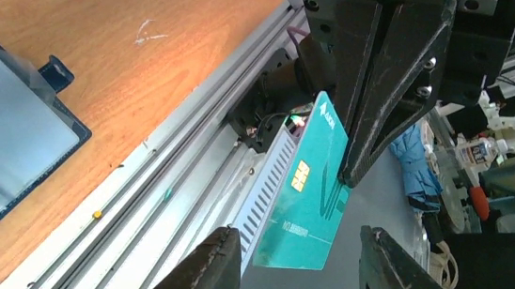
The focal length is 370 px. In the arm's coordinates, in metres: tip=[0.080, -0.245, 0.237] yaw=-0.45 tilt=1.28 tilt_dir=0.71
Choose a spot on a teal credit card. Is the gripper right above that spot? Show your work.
Teal credit card: pixel (297, 239)
Where the gripper would land: (262, 253)
Gap right in the picture ≈ 0.021 m
Gap up in the picture ≈ 0.009 m
Picture right, in the arm's axes = (cos(yaw), sin(yaw)) = (cos(-0.45), sin(-0.45)) = (0.900, -0.435)
Picture up, in the arm's axes = (-sin(yaw), cos(yaw)) = (0.435, 0.900)
Move = gap right × picture right + gap up × picture up = 0.021 × (0.900, -0.435) + 0.009 × (0.435, 0.900) = (0.023, -0.001) m
New position = tip + move = (0.080, -0.245) + (0.023, -0.001) = (0.103, -0.246) m
Distance to move = √(0.023² + (-0.001)²) = 0.023 m
Lined up (within 0.02 m)? 0.023 ≥ 0.02, so no
